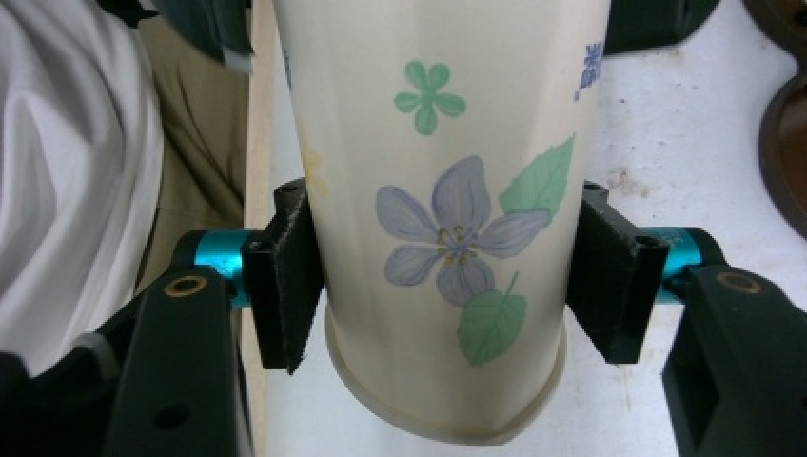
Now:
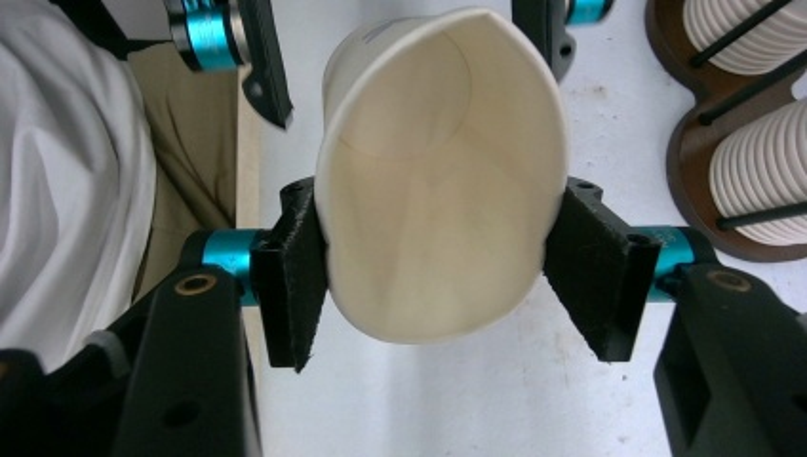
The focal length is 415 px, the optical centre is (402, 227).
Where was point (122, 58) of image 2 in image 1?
[132, 25]
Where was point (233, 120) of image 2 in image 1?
[246, 92]
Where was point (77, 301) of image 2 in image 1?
[75, 286]
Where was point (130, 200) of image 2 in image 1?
[135, 177]
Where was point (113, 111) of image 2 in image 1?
[118, 79]
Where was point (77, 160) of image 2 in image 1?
[74, 131]
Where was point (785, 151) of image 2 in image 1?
out of view
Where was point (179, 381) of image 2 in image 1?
on the gripper
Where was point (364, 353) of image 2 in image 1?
hidden
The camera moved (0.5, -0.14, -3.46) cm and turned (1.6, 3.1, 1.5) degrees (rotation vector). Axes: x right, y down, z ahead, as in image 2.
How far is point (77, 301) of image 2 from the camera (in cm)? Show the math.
In image 1: (75, 286)
Lens distortion: small
Without the rotation = (75, 286) rotated by (-1.6, -3.1, -1.5) degrees = (37, 310)
Shift in x = 37 - 77 = -40 px
Pixels from centre = 37 - 402 = -365 px
Depth = (focal length × move right - pixels from centre × move ahead) / shift = (415 × 0.5 - (-365) × (-3.46)) / (-40) = (207.5 - 1262.9) / (-40) = -1055.4 / (-40) = 26.4 cm
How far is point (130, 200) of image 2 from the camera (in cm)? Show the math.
In image 1: (135, 177)
Lens distortion: small
Without the rotation = (135, 177) rotated by (-1.6, -3.1, -1.5) degrees = (102, 195)
Shift in x = 102 - 130 = -28 px
Pixels from centre = 102 - 402 = -300 px
Depth = (focal length × move right - pixels from centre × move ahead) / shift = (415 × 0.5 - (-300) × (-3.46)) / (-28) = (207.5 - 1038) / (-28) = -830.5 / (-28) = 29.7 cm
